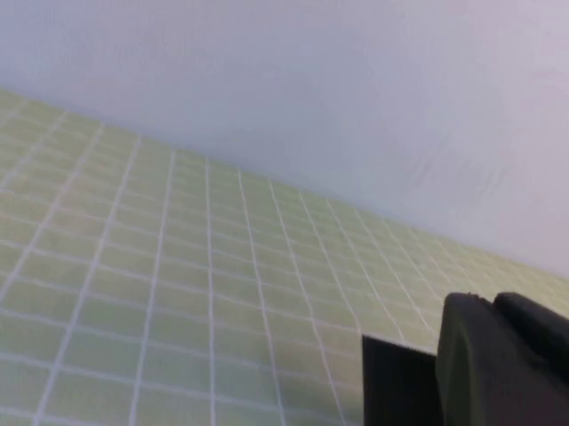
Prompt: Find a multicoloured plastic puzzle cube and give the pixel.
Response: I don't see a multicoloured plastic puzzle cube.

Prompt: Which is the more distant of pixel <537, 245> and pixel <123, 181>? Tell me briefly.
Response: Ranking pixel <537, 245> and pixel <123, 181> by depth, the farther comes out as pixel <537, 245>.

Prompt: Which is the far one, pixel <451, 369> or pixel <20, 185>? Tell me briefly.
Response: In this photo, of pixel <451, 369> and pixel <20, 185>, the more distant one is pixel <20, 185>.

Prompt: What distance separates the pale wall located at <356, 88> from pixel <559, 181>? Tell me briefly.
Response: Straight-line distance, the pale wall located at <356, 88> to pixel <559, 181>: 33.5 cm.

